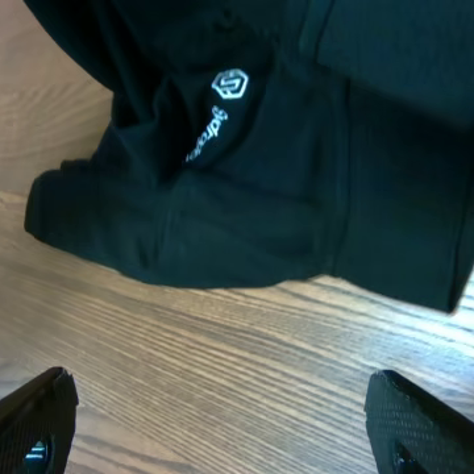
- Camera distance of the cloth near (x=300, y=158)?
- 262 mm.
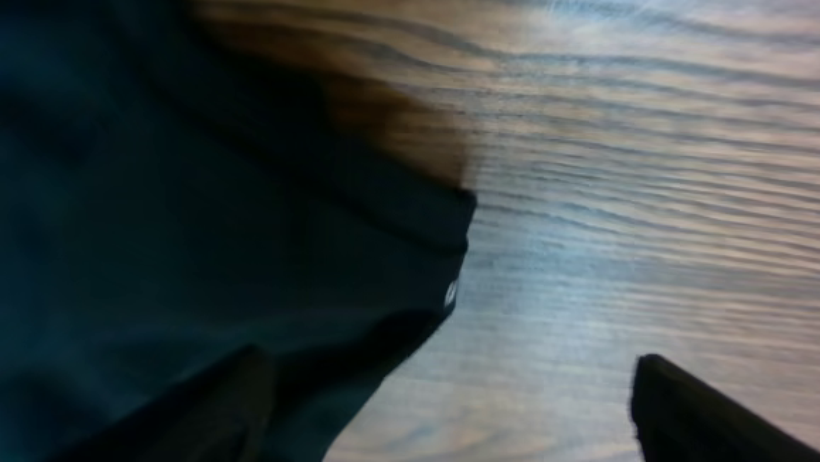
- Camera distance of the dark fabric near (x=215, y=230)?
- 146 mm.
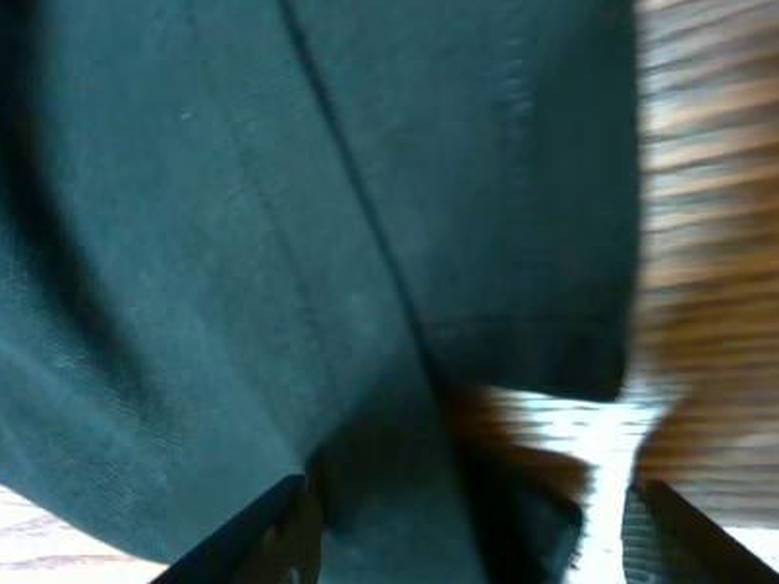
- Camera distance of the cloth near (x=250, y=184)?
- 97 mm.
